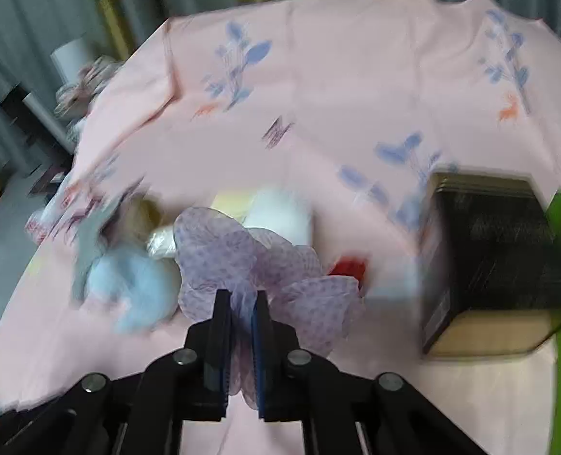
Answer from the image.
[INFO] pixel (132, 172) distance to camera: 0.454 m
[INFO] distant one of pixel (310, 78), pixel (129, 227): Pixel (310, 78)
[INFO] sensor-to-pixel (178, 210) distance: 0.377 m
